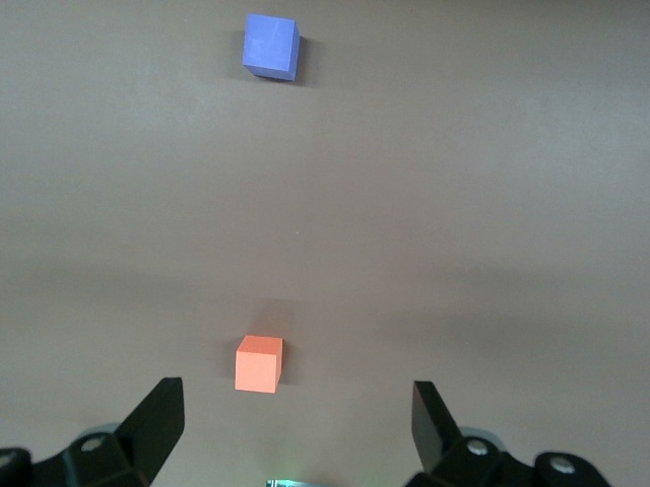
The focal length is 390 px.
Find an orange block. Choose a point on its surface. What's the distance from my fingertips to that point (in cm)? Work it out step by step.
Where the fingertips would meet: at (301, 388), depth ≈ 16.4 cm
Orange block: at (258, 364), depth ≈ 57.7 cm
Forward = object depth - fingertip depth = 57.7 - 16.4 = 41.3 cm
Right of the fingertips ≈ -9.1 cm
Down from the fingertips ≈ 11.6 cm
Straight-line distance = √(forward² + right² + down²) = √(41.3² + (-9.1)² + 11.6²) = 43.9 cm
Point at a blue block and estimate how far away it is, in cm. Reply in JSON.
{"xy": [271, 40], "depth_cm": 48.1}
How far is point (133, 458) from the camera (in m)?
0.114
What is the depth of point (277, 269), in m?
0.606
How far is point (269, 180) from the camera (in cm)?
57.7
